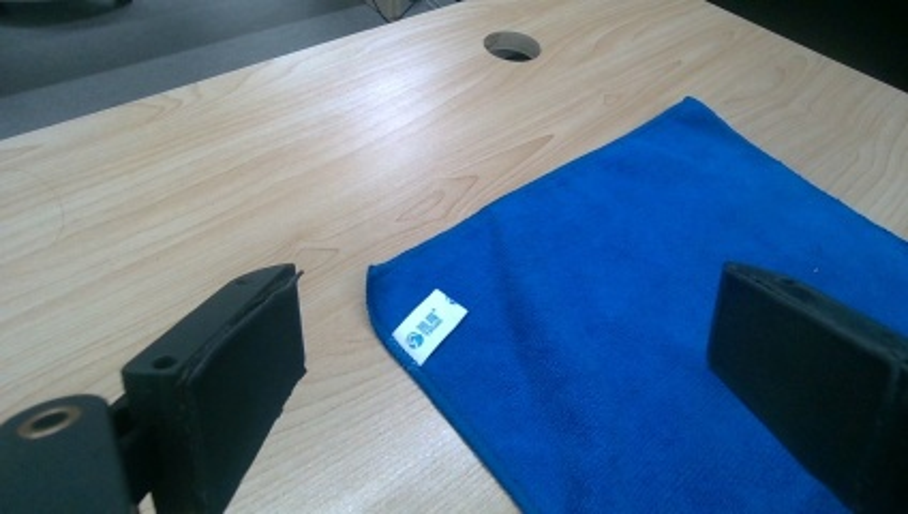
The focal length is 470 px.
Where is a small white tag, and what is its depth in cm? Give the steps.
Location: (440, 313)
Edges: (414, 311), (443, 337)
Span in pixels = √((443 − 414)² + (337 − 311)²) = 39 px
True span ≈ 1.9 cm
Depth = focal length × true span ÷ span in pixels = 470 × 1.9 ÷ 39 = 22.9 cm
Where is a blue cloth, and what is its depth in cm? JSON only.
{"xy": [574, 390], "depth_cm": 20.8}
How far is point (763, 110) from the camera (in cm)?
37.0
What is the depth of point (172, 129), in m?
0.294
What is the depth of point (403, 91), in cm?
34.2
